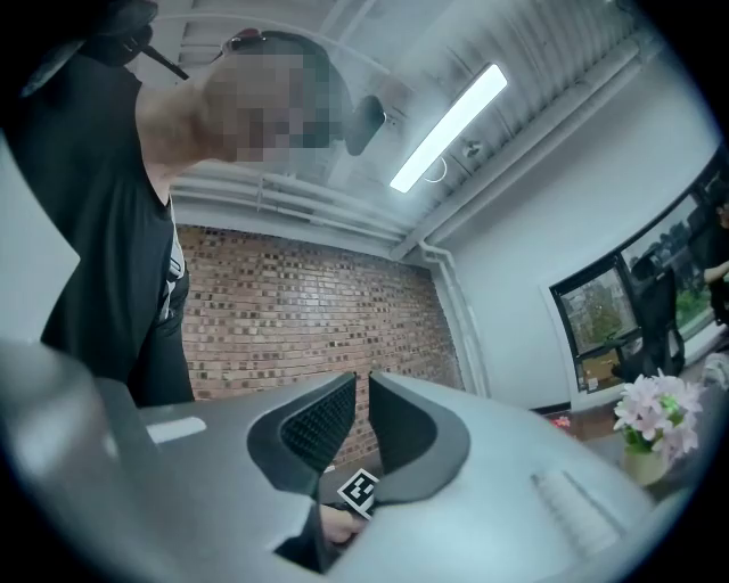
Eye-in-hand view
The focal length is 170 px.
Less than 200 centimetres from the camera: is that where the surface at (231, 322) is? yes
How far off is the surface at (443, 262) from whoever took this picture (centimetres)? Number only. 229.2
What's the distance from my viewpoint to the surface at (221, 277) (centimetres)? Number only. 113.4
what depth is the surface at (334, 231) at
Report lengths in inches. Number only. 78.8
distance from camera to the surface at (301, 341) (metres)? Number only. 1.273
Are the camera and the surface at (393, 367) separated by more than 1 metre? yes
